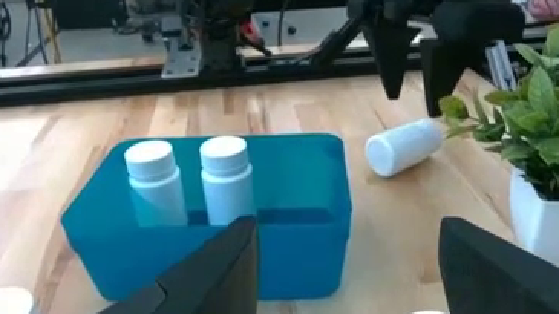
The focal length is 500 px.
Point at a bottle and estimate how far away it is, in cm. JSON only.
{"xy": [228, 172], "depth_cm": 37.5}
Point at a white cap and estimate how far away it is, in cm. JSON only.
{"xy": [150, 161], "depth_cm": 36.7}
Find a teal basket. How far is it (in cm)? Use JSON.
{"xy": [126, 251], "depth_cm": 31.1}
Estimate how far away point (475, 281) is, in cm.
8.7
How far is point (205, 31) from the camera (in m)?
0.659
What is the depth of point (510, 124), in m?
0.303
